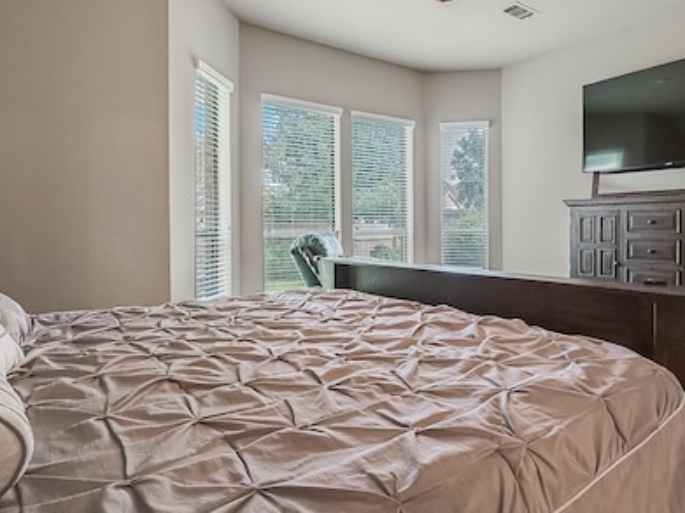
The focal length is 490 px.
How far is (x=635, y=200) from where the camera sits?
371cm

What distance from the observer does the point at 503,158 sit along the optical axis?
17.5 ft

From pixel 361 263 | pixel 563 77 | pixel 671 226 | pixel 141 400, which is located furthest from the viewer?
pixel 563 77

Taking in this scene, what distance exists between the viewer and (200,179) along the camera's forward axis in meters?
3.92

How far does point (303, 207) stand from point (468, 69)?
2530mm

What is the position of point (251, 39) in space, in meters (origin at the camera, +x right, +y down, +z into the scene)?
(-0.81, -1.98, 4.44)

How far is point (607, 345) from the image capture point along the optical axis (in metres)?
1.34

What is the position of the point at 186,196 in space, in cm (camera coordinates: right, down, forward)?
(-111, -44, 363)

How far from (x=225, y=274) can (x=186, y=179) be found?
99cm

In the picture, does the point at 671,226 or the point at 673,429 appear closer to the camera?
the point at 673,429

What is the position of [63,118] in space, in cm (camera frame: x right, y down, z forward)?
(-165, -84, 305)

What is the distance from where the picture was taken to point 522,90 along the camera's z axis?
5090 millimetres

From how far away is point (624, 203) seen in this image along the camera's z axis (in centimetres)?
378

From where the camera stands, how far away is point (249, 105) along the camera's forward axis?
4.45 meters

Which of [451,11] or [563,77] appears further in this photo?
[563,77]

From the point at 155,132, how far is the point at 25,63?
0.77 metres

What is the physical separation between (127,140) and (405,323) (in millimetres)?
2376

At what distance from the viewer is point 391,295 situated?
248 cm

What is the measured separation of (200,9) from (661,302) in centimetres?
364

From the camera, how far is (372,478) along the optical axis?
73cm

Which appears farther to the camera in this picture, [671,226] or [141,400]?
[671,226]

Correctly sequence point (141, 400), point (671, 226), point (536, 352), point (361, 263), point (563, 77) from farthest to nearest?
point (563, 77), point (671, 226), point (361, 263), point (536, 352), point (141, 400)

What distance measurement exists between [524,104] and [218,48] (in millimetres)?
3176
